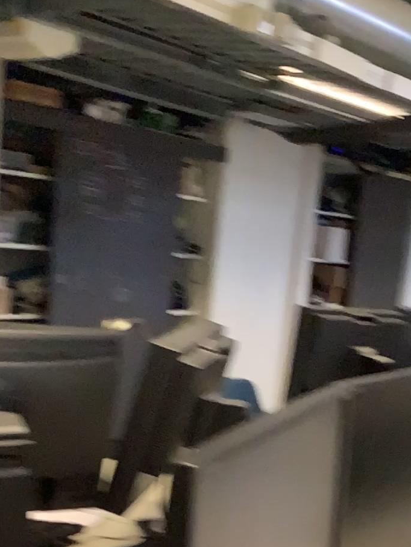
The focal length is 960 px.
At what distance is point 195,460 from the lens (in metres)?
0.99

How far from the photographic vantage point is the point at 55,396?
1.76 metres

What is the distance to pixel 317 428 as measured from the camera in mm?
1312

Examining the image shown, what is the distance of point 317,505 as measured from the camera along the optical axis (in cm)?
138

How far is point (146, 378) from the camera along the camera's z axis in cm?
187

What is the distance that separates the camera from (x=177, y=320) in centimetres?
211

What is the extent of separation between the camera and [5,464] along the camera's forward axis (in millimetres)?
1605

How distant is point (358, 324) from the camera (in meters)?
2.99

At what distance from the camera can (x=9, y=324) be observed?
5.74 feet
